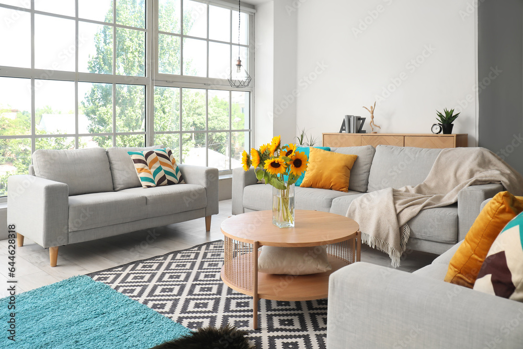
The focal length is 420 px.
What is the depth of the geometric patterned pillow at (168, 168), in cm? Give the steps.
Edges: (163, 148), (176, 184)
Physical size ≈ 35.1 cm
Size in the image = √((176 − 163)² + (184 − 148)²) = 38 px
Distance = focal length × physical size ÷ size in the image = 420 × 35.1 ÷ 38 = 387.9 cm
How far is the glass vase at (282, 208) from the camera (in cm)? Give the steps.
Edges: (288, 185), (288, 227)
Physical size ≈ 23.8 cm
Size in the image = 227 − 185 = 42 px
Distance = focal length × physical size ÷ size in the image = 420 × 23.8 ÷ 42 = 238.0 cm
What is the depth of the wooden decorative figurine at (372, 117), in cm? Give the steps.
Edges: (364, 106), (373, 132)
Physical size ≈ 34.2 cm
Size in the image = √((373 − 364)² + (132 − 106)²) = 28 px
Distance = focal length × physical size ÷ size in the image = 420 × 34.2 ÷ 28 = 513.0 cm
